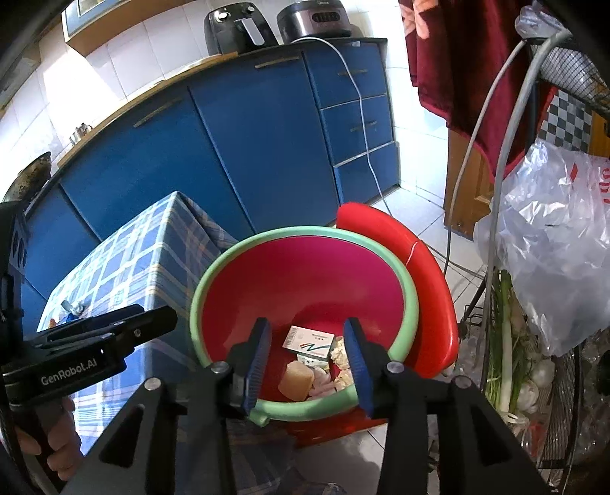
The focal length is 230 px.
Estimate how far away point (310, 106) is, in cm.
66.0
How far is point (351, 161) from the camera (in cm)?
87.5
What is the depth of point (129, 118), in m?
0.39
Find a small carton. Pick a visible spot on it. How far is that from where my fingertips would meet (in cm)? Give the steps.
Where the fingertips would meet: at (307, 328), depth: about 12.9 cm
Small carton: at (314, 344), depth: about 40.3 cm
Ahead = object depth - fingertip depth = 40.3 - 12.9 = 27.4 cm
Right of the fingertips: about 1.5 cm
Down from the fingertips: about 10.9 cm
Total distance = sqrt(ahead^2 + right^2 + down^2) = sqrt(27.4^2 + 1.5^2 + 10.9^2) = 29.5 cm
